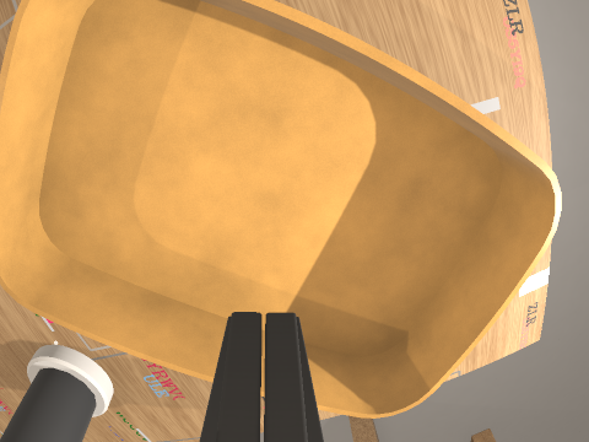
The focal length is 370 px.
direct distance point column 428, row 157–the bin at column 254, row 193 (centimetres)	11.5
the bin at column 254, row 193 distance from viewpoint (centimetres)	23.0
depth at point column 344, row 199 (centimetres)	23.6
